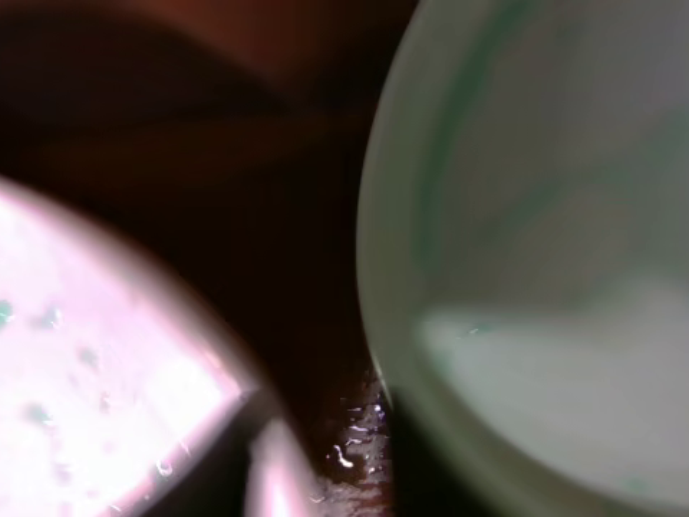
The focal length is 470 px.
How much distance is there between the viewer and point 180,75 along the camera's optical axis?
0.103 meters

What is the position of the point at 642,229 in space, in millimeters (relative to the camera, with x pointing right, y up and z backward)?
(66, 7, -108)

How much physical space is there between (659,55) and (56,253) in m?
0.135

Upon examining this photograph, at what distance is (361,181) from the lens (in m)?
0.107

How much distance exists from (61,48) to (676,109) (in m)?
0.135

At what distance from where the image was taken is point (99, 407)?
111mm

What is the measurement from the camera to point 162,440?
0.112 metres

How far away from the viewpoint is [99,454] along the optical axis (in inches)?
4.55

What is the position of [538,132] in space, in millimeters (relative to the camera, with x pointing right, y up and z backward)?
(42, 27, -103)

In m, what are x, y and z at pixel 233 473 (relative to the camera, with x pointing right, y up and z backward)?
(-0.015, -0.029, -0.061)

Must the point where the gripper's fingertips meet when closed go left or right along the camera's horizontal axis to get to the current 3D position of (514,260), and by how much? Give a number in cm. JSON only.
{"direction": "right", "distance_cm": 4.6}

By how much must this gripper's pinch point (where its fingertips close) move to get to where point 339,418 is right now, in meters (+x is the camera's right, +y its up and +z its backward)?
(0.005, -0.006, -0.024)

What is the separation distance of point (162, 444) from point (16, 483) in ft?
0.161

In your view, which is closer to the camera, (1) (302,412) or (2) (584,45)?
(2) (584,45)

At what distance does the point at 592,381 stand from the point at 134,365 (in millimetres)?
112

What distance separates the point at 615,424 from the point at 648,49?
89 millimetres

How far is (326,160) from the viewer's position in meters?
0.106

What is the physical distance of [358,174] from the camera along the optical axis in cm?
10.7

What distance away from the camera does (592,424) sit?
123 mm

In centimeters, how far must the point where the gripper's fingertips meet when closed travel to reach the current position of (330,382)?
2.3

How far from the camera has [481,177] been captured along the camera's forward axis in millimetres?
106

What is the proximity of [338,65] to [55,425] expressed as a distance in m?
0.113

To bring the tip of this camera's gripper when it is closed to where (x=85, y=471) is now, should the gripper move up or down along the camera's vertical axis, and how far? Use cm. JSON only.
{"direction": "down", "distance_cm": 2.2}
